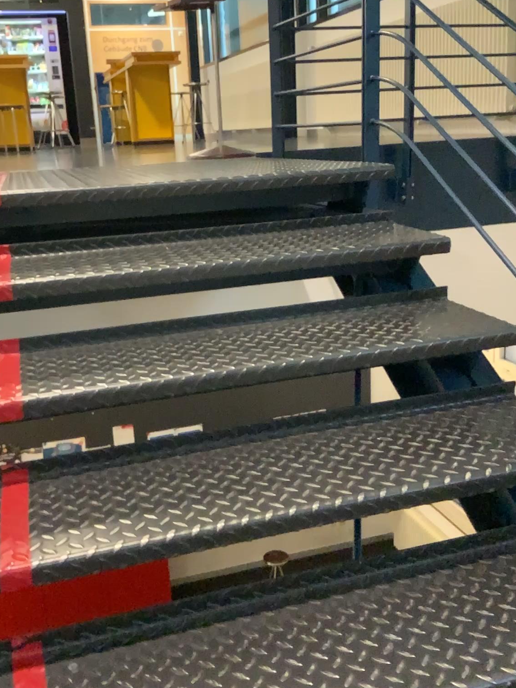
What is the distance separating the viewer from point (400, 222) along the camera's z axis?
244 centimetres

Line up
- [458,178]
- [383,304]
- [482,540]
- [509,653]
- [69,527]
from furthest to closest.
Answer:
[458,178]
[383,304]
[482,540]
[69,527]
[509,653]

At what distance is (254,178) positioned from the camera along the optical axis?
2097 mm

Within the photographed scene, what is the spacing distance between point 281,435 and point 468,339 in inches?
19.7

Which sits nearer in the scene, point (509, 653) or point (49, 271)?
point (509, 653)

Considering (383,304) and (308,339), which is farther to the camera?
(383,304)

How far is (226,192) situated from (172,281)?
399 mm

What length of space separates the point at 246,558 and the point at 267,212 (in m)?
1.13

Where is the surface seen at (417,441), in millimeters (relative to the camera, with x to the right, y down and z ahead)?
(328, 200, 1522)

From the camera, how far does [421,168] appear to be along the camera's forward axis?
3.39 m

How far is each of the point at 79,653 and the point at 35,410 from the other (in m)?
0.44

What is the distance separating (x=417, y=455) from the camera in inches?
57.6

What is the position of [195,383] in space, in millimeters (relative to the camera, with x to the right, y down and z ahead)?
(-127, 80, 1490)

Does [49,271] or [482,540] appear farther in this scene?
[49,271]

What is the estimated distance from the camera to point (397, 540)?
147cm

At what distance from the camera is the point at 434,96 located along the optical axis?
10.8 ft

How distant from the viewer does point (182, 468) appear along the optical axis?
143 cm

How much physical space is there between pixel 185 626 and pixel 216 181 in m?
1.22

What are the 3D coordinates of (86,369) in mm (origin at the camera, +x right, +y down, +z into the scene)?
(-356, 54, 1509)

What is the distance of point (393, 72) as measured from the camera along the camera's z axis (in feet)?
10.8

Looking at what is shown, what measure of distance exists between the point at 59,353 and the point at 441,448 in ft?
2.77

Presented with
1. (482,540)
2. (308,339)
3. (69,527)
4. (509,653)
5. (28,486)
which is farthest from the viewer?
(308,339)

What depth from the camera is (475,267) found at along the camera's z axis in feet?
12.4
